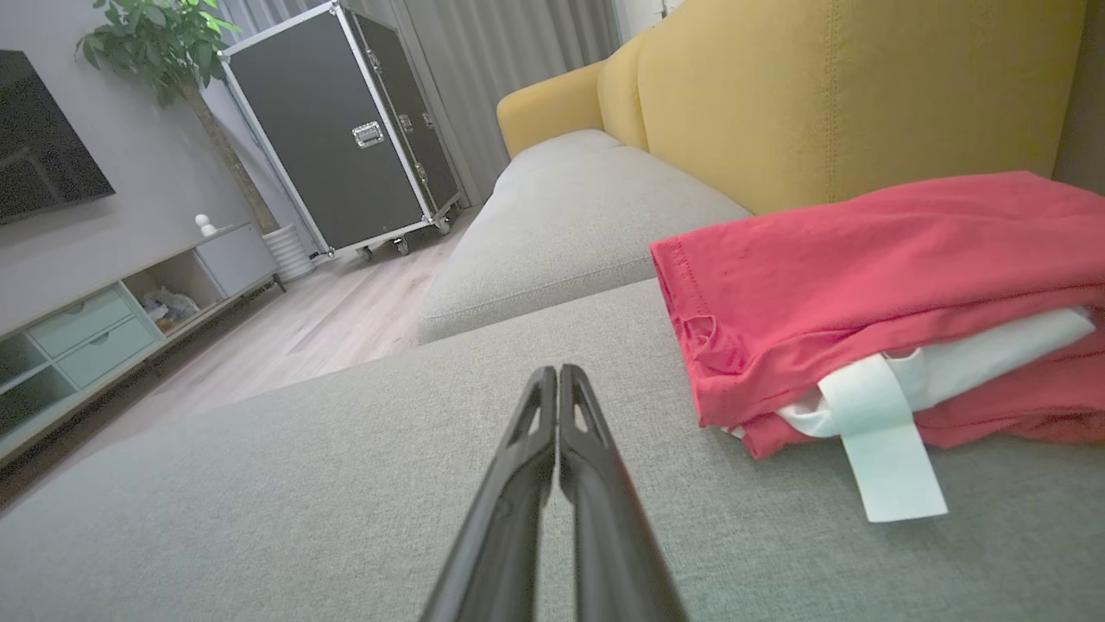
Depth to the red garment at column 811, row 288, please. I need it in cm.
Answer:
21.4
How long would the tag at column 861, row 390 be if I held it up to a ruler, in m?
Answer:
0.059
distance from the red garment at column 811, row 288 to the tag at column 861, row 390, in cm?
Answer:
7.0
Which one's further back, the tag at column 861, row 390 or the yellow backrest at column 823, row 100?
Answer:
yellow backrest
